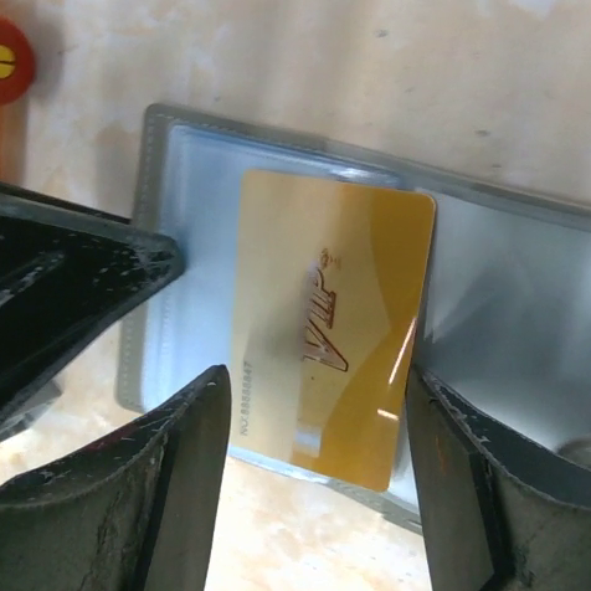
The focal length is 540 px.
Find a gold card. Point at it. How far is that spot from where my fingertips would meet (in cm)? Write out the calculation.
Where the fingertips would meet: pixel (318, 375), depth ≈ 14.9 cm
Gold card: pixel (334, 236), depth ≈ 14.3 cm
Ahead = object depth - fingertip depth = 14.3 - 14.9 = -0.6 cm
Right of the fingertips ≈ 0.4 cm
Down from the fingertips ≈ -3.8 cm
Straight-line distance = sqrt(ahead^2 + right^2 + down^2) = sqrt((-0.6)^2 + 0.4^2 + (-3.8)^2) = 3.9 cm
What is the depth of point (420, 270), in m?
0.138
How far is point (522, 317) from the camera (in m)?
0.138
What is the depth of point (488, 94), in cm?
12.9
